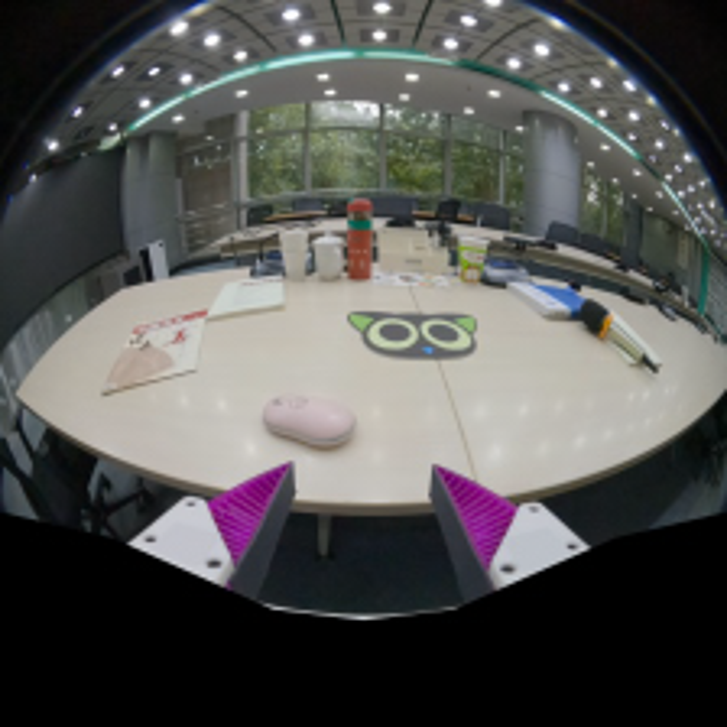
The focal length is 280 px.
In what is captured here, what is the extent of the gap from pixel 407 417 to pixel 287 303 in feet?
1.357

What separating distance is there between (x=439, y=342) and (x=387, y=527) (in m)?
0.759

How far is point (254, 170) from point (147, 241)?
238.3 centimetres

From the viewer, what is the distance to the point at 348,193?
4.592 metres

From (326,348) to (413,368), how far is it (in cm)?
14.2

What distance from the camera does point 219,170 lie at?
3.883m

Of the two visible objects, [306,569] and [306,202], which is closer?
[306,569]

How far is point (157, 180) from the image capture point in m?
3.069

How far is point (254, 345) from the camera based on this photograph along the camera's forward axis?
45.6 cm

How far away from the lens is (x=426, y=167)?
4.348m

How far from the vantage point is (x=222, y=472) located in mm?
247

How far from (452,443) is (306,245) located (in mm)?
635

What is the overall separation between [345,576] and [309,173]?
5.587 meters

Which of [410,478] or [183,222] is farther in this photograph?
[183,222]

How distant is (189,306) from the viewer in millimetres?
630

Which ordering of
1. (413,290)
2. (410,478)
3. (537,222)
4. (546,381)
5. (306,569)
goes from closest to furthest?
1. (410,478)
2. (546,381)
3. (413,290)
4. (306,569)
5. (537,222)

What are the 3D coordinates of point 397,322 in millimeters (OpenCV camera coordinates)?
(63, -74, 524)

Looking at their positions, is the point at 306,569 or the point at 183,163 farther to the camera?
the point at 183,163

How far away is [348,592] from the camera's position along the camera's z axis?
26.51 inches

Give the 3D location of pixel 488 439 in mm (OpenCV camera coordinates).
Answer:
(139, 86, 287)

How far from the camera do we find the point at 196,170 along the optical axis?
376.5 cm

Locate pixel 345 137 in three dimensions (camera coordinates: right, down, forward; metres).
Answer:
(-0.335, -4.109, 3.958)

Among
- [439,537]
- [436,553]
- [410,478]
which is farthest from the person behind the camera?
[439,537]
